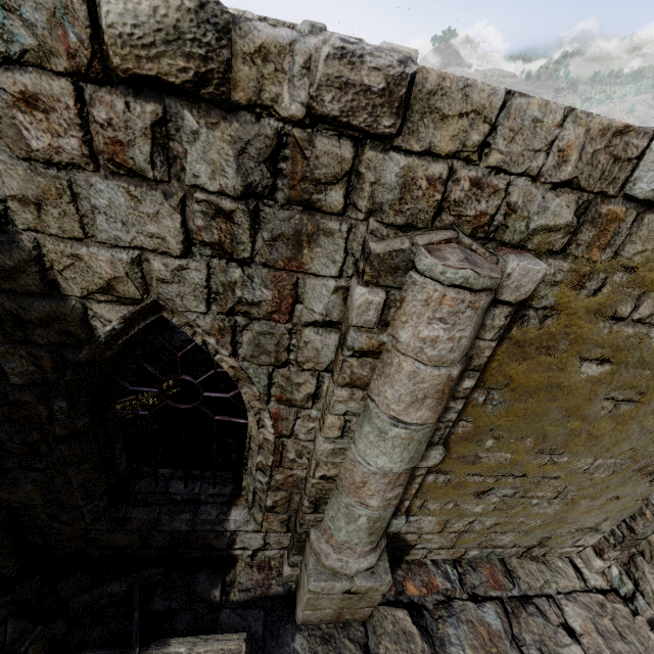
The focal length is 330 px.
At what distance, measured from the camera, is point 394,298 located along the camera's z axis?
2.44m

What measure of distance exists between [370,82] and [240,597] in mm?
5887

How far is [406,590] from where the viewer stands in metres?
4.91

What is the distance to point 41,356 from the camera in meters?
2.71

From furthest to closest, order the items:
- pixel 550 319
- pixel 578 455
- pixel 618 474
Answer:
pixel 618 474
pixel 578 455
pixel 550 319

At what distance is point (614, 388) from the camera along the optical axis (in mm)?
3545

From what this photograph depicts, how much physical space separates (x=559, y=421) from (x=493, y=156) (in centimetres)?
310

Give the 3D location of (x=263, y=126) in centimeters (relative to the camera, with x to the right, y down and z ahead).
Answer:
(-39, -122, 199)

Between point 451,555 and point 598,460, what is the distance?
274 cm

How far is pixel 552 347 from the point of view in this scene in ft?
10.3

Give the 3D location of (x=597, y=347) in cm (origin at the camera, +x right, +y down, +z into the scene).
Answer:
(262, 20, 318)

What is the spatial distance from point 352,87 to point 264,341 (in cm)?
190

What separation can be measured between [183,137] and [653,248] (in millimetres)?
3645

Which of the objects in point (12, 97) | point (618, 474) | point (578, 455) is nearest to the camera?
point (12, 97)

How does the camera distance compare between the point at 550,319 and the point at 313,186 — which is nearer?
the point at 313,186

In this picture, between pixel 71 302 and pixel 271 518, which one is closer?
pixel 71 302

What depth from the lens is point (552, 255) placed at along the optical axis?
2.62 meters

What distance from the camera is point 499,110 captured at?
2.05 metres

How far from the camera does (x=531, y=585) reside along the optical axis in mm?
5328

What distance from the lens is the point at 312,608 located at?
4.05m

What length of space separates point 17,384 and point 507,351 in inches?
173

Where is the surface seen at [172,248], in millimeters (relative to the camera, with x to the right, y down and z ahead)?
(-1104, -558, 2332)
